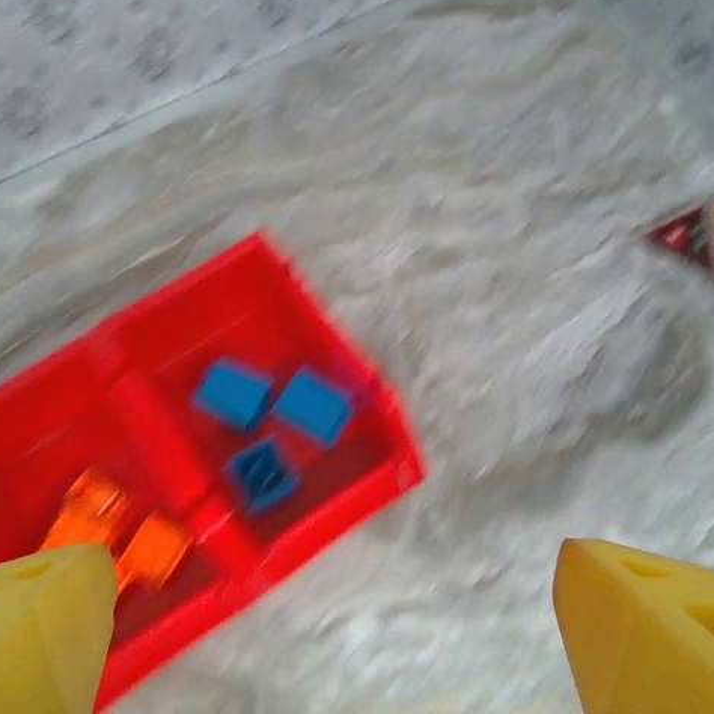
Which way does the small blue brick at pixel 234,390 travel if it's shoved outward, away from the photo's middle, right or left?
Left
If y counts upward from the bottom of the image, does max(y of the orange lego at pixel 157,547, y of the small blue brick at pixel 234,390) equal the y of the orange lego at pixel 157,547?
No
In Hebrew reading order, which of the blue lego at pixel 314,405 or the orange lego at pixel 157,547 would be read last?
The orange lego
Which is nearer to bumping into the top border of the picture: the small blue brick at pixel 234,390 or the orange lego at pixel 157,547?
The small blue brick
To push the orange lego at pixel 157,547 off the farther of the photo's left and right edges, which side of it do I poke, left or right?
Left
Relative to the small blue brick at pixel 234,390, is the camera's pointing error a rightward one?
Yes
